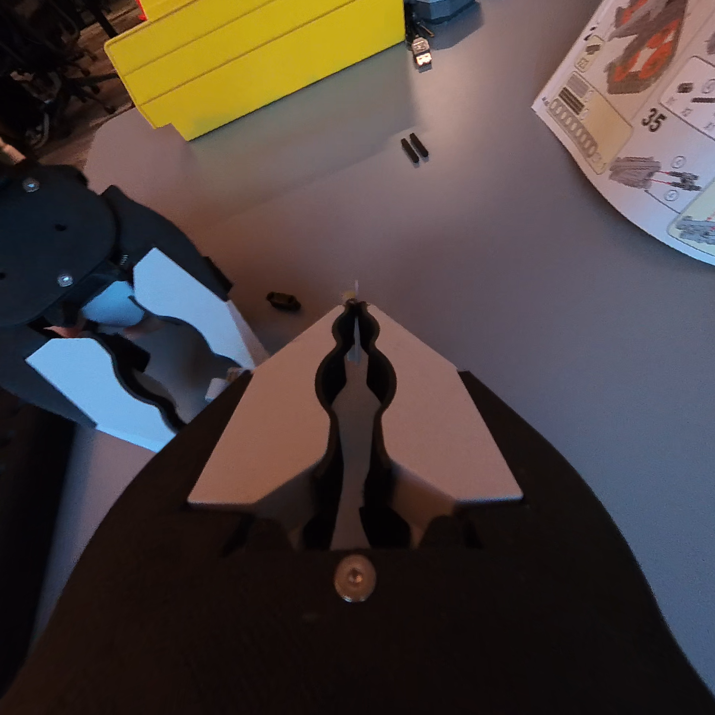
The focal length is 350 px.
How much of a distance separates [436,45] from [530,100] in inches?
5.76

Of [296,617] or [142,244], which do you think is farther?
[142,244]

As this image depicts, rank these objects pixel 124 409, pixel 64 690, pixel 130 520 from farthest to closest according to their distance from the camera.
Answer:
pixel 124 409
pixel 130 520
pixel 64 690

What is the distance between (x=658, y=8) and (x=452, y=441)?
9.97 inches

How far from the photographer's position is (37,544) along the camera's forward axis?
0.661ft

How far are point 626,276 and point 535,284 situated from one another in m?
0.043

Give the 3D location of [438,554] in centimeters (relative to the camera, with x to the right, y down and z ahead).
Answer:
(1.2, 3.0, 5.5)

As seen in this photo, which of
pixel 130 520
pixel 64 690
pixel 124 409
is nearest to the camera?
pixel 64 690

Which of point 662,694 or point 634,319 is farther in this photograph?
point 634,319

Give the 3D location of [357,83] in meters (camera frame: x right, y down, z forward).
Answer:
(0.000, -0.280, 0.338)

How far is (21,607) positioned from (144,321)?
0.165 metres

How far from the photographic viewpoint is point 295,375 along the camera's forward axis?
0.096m

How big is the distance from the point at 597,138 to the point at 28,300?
0.990 feet

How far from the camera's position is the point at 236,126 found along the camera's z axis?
0.371 meters

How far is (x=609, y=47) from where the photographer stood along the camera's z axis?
0.193 m

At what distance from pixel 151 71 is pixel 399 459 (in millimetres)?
432

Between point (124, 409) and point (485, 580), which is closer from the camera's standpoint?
point (485, 580)

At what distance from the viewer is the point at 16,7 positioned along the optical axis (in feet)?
6.897

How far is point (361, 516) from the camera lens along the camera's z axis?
0.541 feet

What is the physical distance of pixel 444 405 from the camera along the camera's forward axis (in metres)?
0.086

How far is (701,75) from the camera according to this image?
14.0 centimetres

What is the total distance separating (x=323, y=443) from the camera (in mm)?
77

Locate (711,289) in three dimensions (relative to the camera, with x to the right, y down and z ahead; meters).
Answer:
(0.167, -0.032, 0.160)
